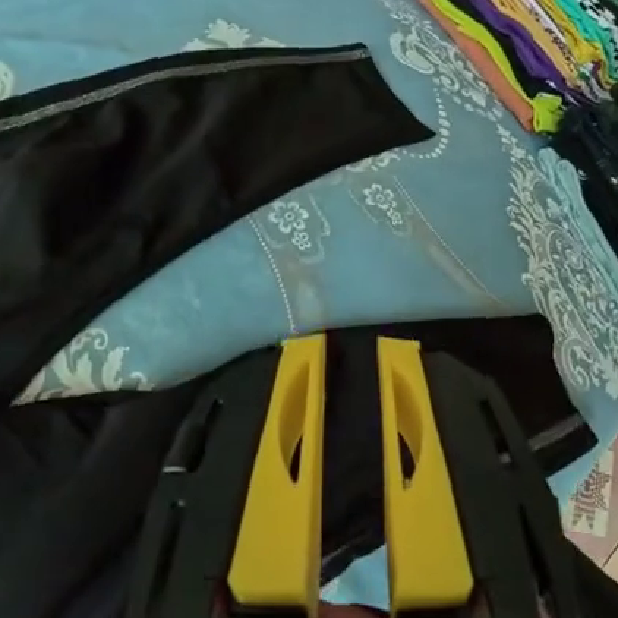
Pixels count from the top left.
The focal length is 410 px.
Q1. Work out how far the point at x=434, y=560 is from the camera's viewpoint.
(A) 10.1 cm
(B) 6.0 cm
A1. B

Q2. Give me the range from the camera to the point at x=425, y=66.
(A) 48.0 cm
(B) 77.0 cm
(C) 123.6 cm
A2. A

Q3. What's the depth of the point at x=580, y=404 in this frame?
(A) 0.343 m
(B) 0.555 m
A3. A

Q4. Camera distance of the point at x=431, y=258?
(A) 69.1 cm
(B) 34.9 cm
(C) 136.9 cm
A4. B

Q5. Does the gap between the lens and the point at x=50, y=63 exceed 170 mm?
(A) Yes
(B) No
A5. A

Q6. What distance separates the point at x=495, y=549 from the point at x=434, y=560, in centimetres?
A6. 1.1 cm.

